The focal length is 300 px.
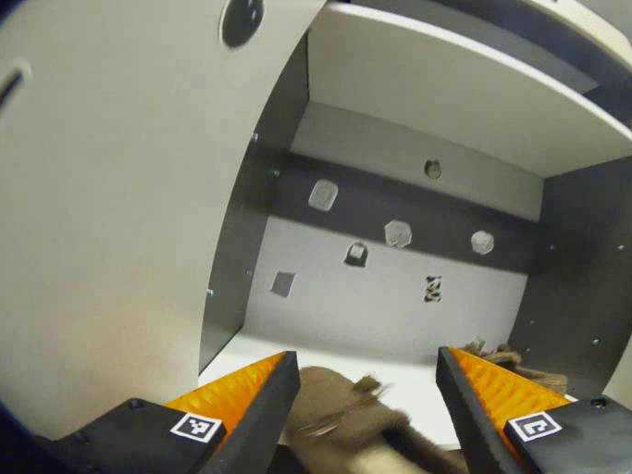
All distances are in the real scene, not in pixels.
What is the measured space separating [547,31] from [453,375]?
0.541 meters

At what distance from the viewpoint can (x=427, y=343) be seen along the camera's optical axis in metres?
0.493

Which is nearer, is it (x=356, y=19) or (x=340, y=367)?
(x=356, y=19)

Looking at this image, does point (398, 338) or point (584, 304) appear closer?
point (584, 304)

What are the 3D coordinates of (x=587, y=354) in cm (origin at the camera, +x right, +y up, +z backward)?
(37.9, -21.0, -26.0)

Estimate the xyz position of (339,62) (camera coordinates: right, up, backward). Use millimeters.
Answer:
(21, 263, -331)

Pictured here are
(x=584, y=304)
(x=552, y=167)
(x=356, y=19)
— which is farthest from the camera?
(x=552, y=167)

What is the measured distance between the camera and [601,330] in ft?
0.817

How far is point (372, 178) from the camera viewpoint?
0.482 m

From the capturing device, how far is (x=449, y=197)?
481 millimetres

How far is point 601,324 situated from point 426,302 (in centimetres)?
30.9

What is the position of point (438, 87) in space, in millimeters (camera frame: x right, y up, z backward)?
(155, 227, -322)

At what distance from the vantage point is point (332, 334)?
1.625 ft

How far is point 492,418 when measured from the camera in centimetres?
6.8

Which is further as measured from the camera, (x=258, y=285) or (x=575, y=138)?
(x=258, y=285)

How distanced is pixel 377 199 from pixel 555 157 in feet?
1.119

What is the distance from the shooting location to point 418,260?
0.486 m

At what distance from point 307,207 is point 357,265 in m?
0.136

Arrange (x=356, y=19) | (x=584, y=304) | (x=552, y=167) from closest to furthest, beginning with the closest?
(x=356, y=19) < (x=584, y=304) < (x=552, y=167)

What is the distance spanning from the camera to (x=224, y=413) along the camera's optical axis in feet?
0.283

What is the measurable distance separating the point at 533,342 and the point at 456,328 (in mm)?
157

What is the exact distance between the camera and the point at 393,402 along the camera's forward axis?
314 millimetres

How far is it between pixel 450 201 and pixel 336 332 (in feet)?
1.093
